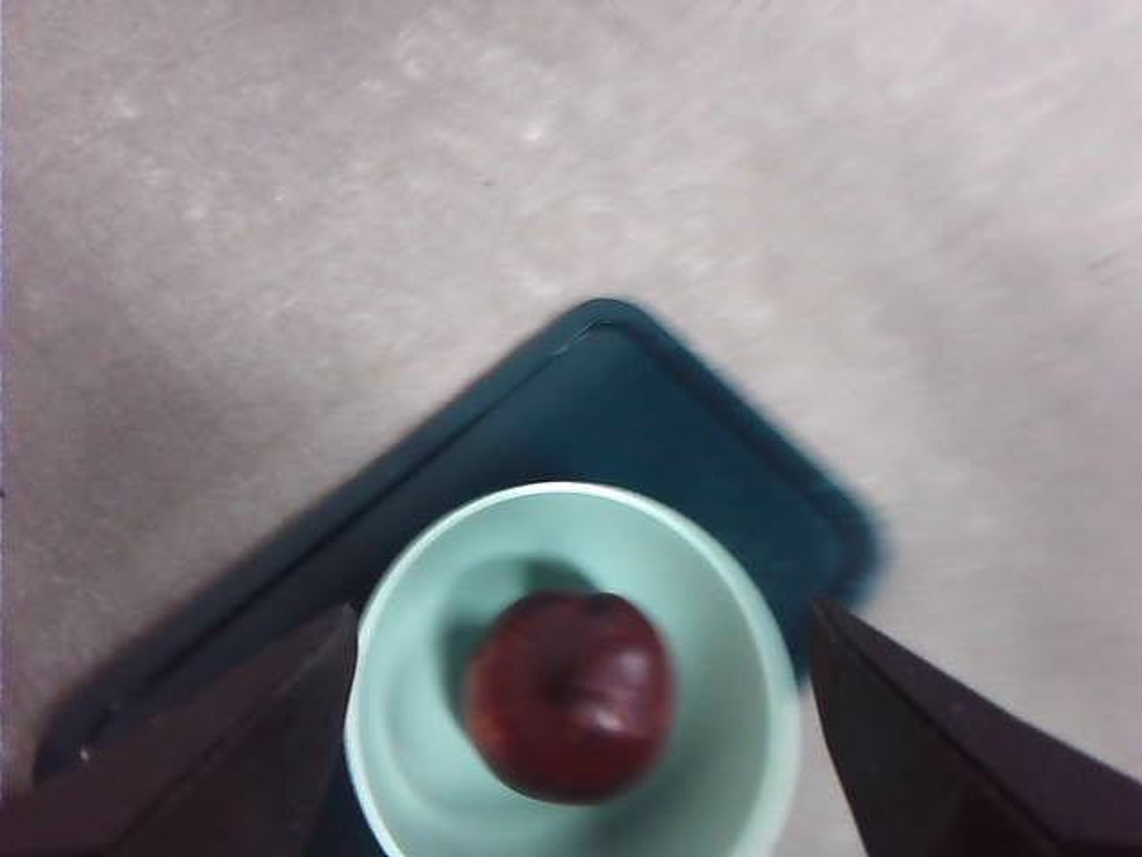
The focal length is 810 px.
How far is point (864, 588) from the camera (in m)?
0.318
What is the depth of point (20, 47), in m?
0.347
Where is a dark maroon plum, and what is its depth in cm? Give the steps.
Location: (571, 693)
Opposite edges: (463, 697), (671, 697)
Span in the image = 671 - 463 = 208 px
True span ~ 6.3 cm
Distance from the camera = focal length * true span / span in the image = 810 * 6.3 / 208 = 24.5 cm
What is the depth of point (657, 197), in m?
0.389
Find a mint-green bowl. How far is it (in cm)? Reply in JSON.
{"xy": [730, 618], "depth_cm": 25.3}
